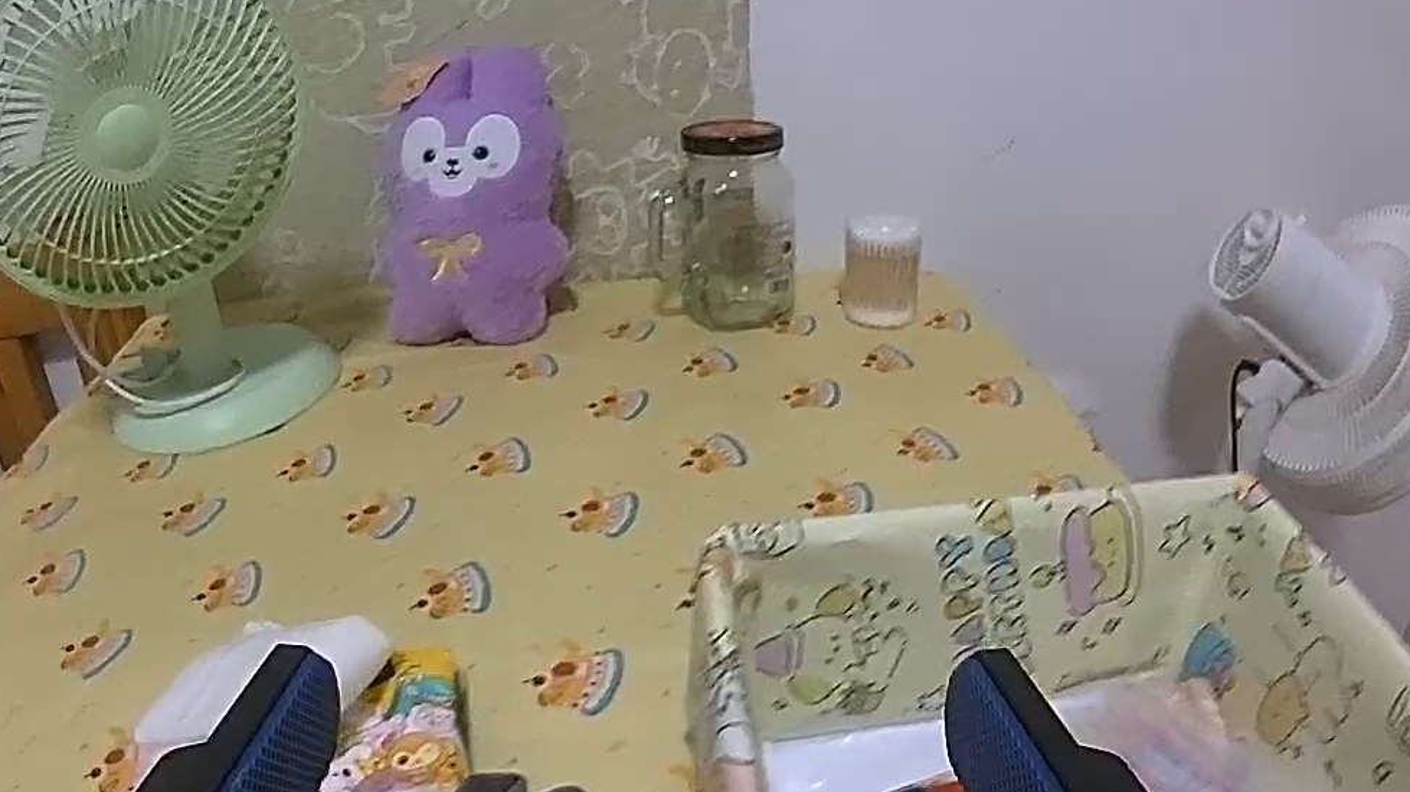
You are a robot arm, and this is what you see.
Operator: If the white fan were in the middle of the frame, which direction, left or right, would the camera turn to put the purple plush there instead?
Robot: Left
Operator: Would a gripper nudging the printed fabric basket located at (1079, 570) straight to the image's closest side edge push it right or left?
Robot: Right
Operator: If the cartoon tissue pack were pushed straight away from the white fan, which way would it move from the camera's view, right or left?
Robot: Left
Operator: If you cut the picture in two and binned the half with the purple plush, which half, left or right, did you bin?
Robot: Left
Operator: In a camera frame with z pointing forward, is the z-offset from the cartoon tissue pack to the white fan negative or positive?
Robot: Positive
